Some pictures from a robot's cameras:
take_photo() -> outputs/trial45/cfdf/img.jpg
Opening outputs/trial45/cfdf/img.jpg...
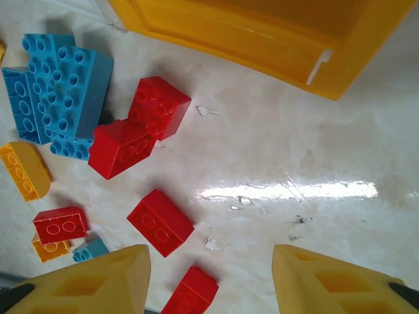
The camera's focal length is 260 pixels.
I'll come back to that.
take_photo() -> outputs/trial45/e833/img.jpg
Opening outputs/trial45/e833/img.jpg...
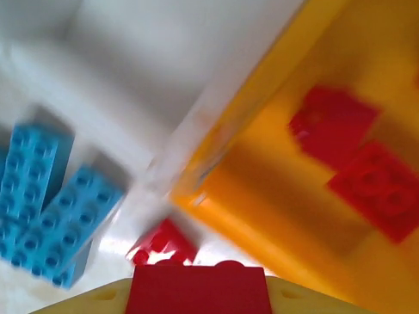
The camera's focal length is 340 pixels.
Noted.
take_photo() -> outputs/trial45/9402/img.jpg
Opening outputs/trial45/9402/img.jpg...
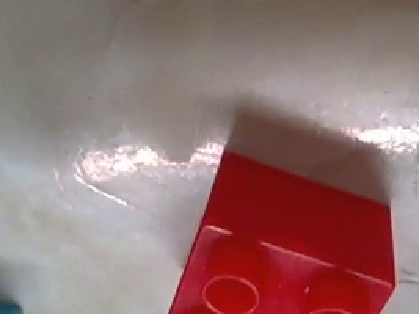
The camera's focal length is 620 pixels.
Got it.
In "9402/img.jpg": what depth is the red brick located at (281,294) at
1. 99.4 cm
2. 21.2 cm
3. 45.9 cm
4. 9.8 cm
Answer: 4
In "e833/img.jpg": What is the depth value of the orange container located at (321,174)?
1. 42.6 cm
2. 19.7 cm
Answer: 2
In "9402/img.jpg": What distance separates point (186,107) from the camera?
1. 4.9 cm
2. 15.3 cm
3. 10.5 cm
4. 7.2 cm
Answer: 3
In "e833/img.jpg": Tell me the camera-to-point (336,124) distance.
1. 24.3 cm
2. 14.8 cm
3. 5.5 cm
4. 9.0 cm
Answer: 2
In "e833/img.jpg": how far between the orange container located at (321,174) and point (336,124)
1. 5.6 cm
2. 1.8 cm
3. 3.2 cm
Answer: 1
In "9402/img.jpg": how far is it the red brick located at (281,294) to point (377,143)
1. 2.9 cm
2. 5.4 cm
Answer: 1
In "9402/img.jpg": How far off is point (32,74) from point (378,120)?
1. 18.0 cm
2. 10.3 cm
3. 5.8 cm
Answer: 3
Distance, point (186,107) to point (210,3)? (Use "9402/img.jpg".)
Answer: 1.9 cm
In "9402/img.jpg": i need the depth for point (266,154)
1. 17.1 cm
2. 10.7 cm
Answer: 2
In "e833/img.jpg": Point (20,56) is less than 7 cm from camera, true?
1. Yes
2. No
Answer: 2
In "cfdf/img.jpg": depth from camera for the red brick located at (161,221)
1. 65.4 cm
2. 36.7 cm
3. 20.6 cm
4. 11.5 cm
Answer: 3
